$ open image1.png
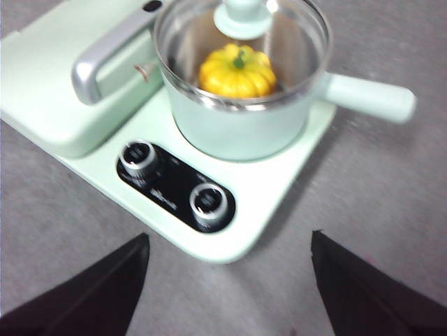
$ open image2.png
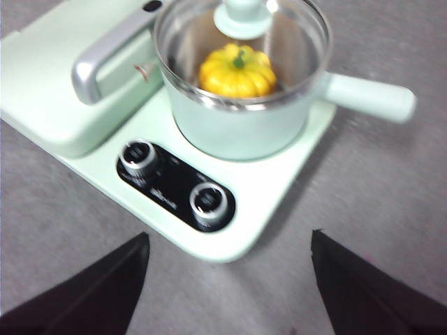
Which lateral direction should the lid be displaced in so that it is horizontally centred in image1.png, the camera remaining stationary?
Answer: Left
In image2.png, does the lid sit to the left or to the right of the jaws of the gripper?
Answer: Right
